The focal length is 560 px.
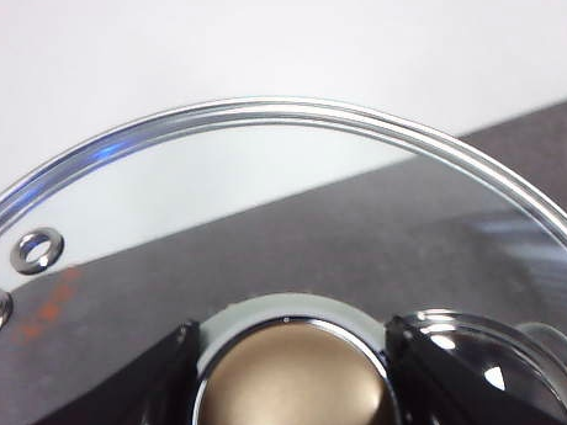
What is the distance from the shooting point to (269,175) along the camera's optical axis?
0.968 metres

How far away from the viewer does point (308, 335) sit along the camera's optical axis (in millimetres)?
109

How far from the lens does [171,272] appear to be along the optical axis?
87.6 cm

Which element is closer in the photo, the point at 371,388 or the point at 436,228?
the point at 371,388

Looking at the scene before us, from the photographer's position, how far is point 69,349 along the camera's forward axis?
0.783 meters

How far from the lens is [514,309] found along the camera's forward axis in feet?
2.292

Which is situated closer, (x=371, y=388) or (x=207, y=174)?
(x=371, y=388)

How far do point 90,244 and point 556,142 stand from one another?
2.675ft

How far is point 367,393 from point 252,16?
0.771 metres

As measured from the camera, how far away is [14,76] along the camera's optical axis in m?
0.768

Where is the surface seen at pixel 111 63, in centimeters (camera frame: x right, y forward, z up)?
(-23.9, 78.9, 20.7)

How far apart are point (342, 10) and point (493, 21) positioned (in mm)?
271

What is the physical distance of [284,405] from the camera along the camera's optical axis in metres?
0.101

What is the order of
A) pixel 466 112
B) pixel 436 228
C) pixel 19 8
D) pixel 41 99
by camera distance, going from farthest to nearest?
1. pixel 466 112
2. pixel 436 228
3. pixel 41 99
4. pixel 19 8

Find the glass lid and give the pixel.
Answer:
[261, 298]

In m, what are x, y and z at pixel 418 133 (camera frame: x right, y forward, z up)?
(0.061, 0.252, 0.036)

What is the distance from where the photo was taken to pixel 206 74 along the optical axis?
82.9 centimetres

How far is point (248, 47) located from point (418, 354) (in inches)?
30.24
